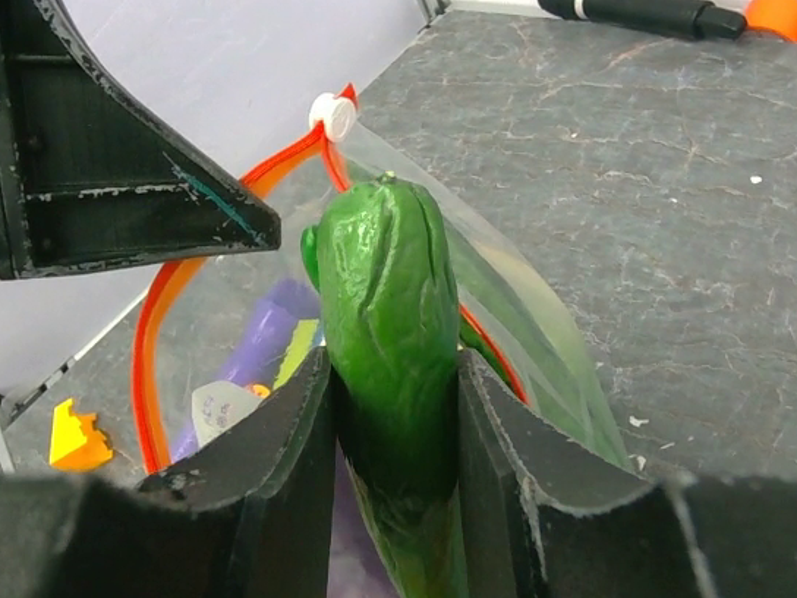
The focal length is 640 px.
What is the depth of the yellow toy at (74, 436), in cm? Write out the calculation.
True span ≈ 3.9 cm
Opposite edges: (50, 449), (94, 427)
Span in pixels = √((94 − 50)² + (449 − 427)²) = 49 px
Distance from the camera = focal length × true span / span in pixels = 640 × 3.9 / 49 = 50.9 cm
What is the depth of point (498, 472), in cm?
8.0
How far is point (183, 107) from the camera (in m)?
0.709
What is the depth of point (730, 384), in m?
0.363
